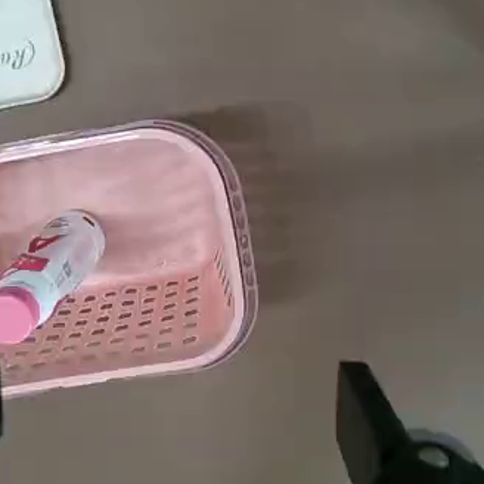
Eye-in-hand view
The pink basket at (149, 213) is located 0.45 m from the end effector's fingertips.
